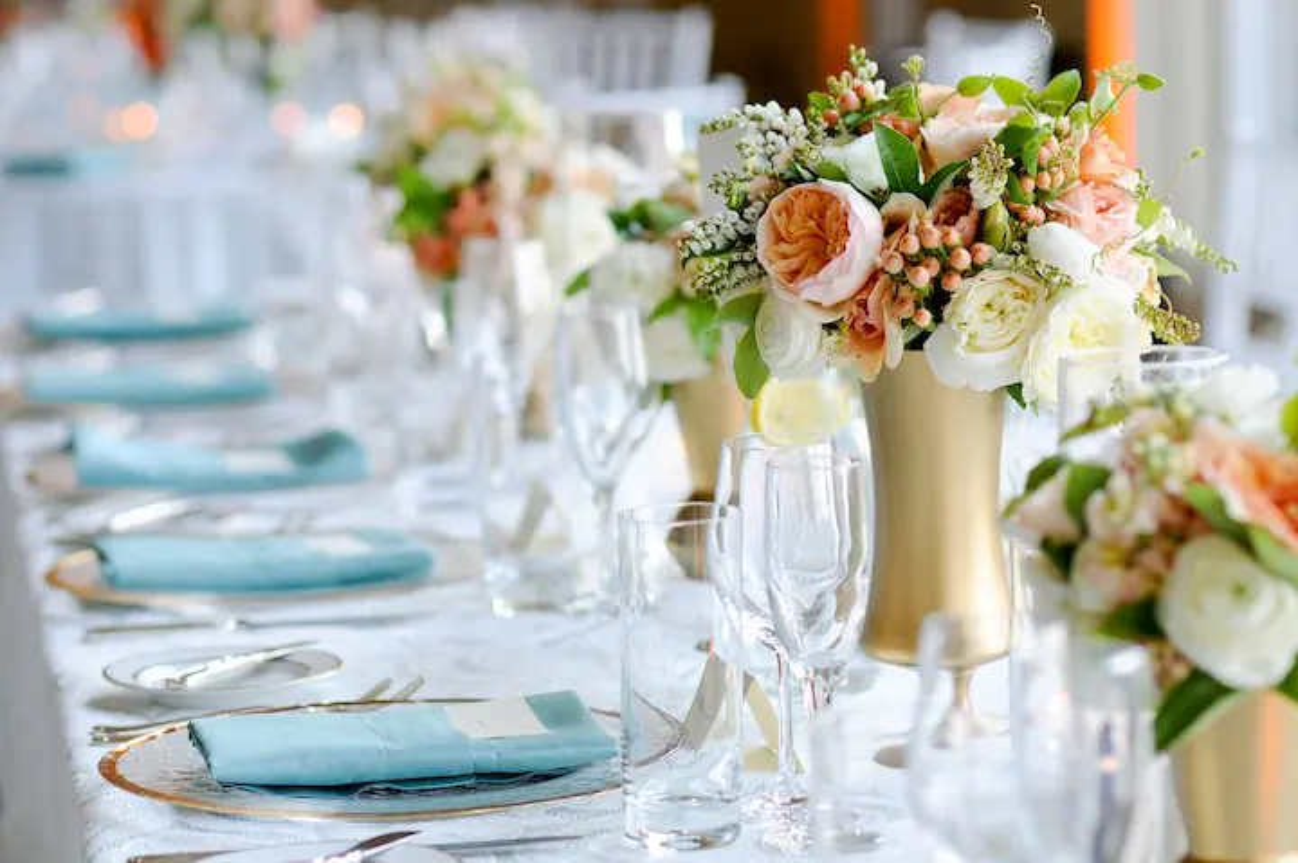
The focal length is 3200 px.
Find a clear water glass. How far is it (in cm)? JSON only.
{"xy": [759, 611], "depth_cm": 174.3}
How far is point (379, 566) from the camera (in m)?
2.309
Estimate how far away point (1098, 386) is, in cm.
173.1
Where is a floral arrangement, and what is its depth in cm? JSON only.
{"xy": [940, 231], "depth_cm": 187.0}
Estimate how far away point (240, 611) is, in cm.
224.3
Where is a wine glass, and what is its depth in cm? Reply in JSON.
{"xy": [817, 579], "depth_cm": 171.3}
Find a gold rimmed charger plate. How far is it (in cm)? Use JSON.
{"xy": [197, 786], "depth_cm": 178.9}
